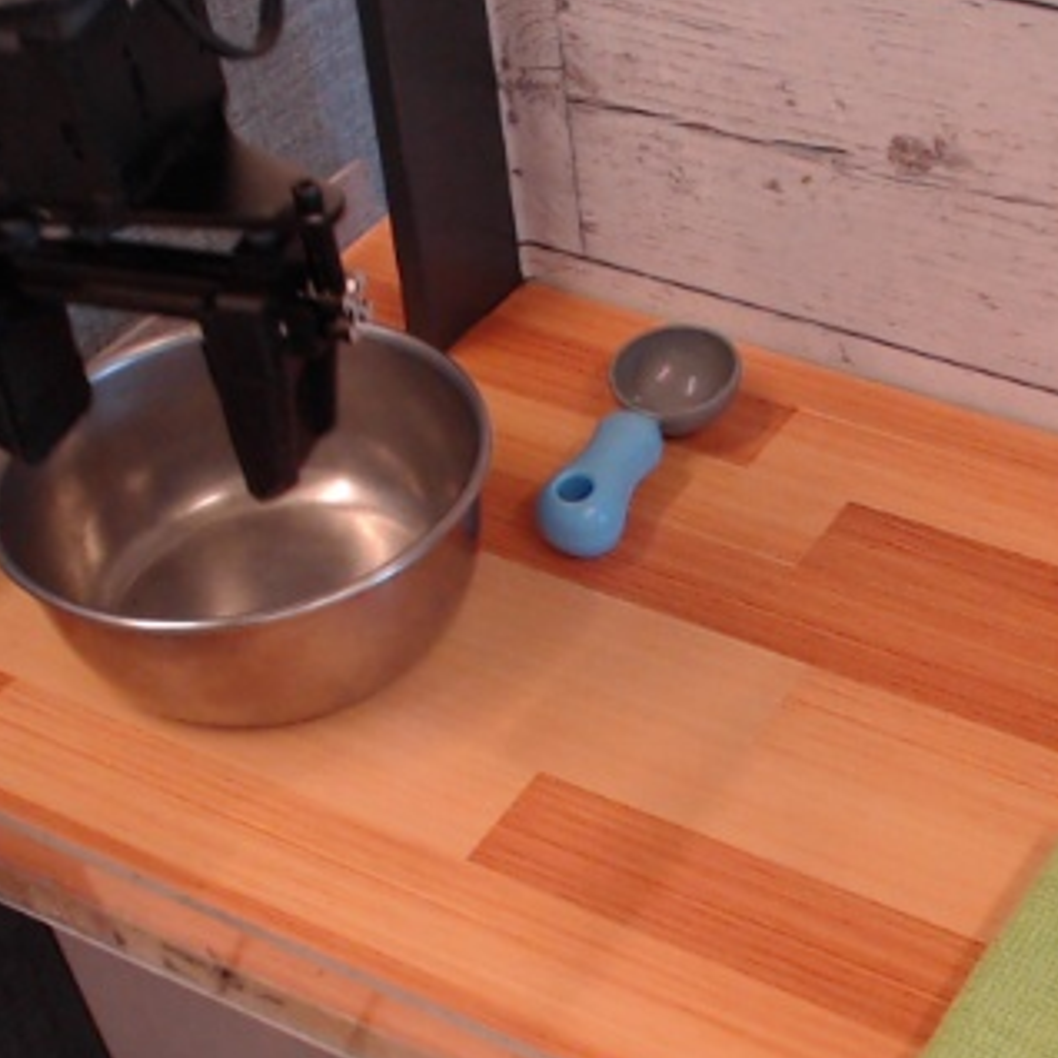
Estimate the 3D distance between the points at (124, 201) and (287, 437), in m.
0.054
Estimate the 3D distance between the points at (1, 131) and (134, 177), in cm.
2.3
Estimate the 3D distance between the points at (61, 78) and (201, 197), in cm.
3.2
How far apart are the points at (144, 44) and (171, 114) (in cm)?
1.6
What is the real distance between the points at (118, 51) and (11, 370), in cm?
8.1
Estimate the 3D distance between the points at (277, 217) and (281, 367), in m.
0.030
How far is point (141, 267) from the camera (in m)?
0.390
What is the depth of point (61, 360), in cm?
42.8
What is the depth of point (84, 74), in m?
0.352
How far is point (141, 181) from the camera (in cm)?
37.4
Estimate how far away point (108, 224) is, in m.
0.373
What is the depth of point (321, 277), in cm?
38.1
